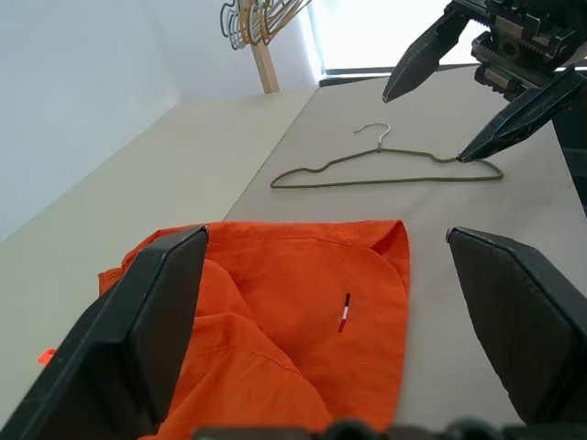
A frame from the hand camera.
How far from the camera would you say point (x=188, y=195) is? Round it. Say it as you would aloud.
Fifty-nine centimetres
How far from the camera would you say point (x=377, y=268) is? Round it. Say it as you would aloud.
Thirty-three centimetres
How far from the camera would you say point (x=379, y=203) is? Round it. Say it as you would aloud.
Forty-three centimetres
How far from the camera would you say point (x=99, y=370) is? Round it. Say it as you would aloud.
Six centimetres
